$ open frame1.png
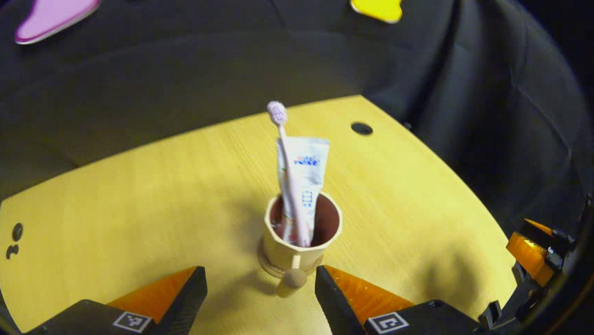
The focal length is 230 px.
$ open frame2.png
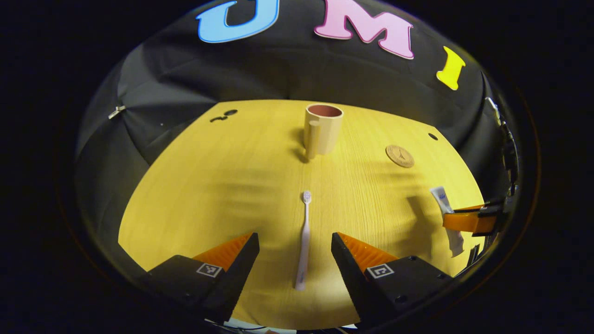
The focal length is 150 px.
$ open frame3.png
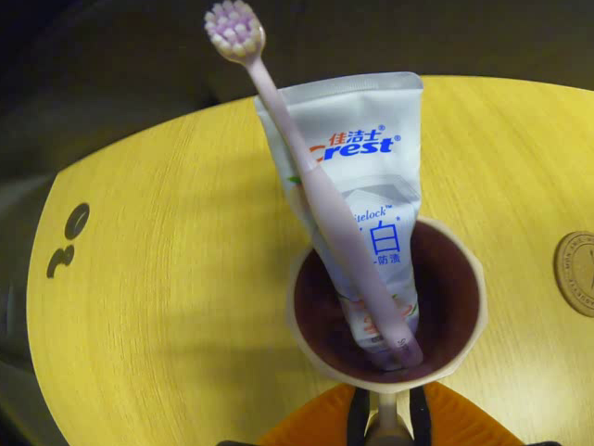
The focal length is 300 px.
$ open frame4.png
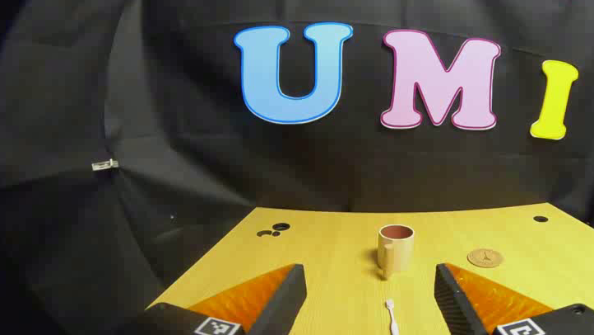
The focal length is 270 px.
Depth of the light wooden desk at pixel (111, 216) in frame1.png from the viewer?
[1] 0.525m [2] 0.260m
[2] 0.260m
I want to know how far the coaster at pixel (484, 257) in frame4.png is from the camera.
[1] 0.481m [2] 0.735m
[1] 0.481m
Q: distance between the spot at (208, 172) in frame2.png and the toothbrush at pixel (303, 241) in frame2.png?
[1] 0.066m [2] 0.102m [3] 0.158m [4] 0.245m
[4] 0.245m
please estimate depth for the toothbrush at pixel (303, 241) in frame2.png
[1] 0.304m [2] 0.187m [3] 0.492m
[2] 0.187m
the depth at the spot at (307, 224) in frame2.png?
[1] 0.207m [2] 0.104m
[1] 0.207m
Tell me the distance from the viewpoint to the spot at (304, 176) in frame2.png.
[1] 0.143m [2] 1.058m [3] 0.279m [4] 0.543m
[3] 0.279m
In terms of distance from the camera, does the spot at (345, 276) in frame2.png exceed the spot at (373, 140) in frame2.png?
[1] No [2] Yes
[1] No
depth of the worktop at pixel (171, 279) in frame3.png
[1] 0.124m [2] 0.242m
[2] 0.242m
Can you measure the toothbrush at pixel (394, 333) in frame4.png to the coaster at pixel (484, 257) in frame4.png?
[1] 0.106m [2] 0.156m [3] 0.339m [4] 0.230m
[3] 0.339m
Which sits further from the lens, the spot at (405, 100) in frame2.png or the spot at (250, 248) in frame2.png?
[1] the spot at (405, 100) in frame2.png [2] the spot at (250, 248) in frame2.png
[1] the spot at (405, 100) in frame2.png
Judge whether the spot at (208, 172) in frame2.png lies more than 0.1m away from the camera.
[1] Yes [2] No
[1] Yes
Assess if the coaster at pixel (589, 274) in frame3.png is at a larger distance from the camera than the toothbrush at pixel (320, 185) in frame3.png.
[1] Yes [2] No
[1] Yes
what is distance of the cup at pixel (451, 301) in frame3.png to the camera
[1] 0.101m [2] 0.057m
[1] 0.101m
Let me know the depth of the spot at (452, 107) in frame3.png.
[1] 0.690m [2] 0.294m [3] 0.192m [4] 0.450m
[2] 0.294m
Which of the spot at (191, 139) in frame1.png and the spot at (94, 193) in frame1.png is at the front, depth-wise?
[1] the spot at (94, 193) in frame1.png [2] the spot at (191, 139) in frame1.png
[1] the spot at (94, 193) in frame1.png
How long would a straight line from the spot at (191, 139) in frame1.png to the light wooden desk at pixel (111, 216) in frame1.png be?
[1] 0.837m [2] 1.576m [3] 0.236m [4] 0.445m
[3] 0.236m
